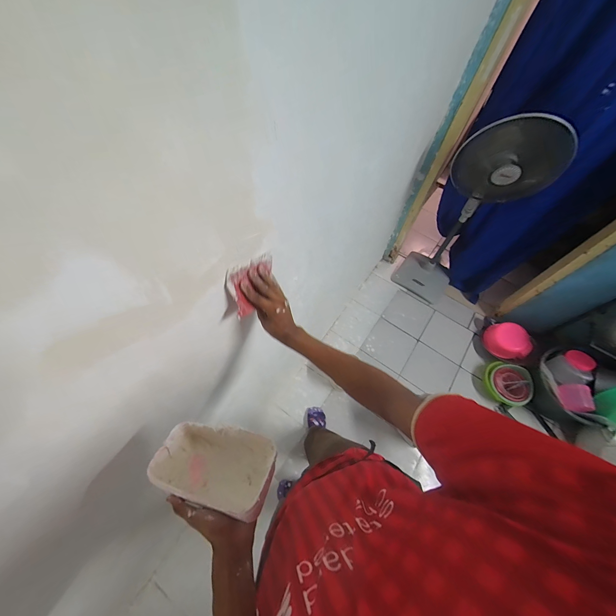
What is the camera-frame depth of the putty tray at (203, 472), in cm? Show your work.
Edge pixels: (158, 449), (269, 489)
Real size parallel to the image plane ≈ 19.9 cm
Apparent size = √((269 - 158)² + (489 - 449)²) = 118 px
Focal length ≈ 270 px
Depth = focal length × real size / apparent size = 270 × 19.9 / 118 = 45.5 cm
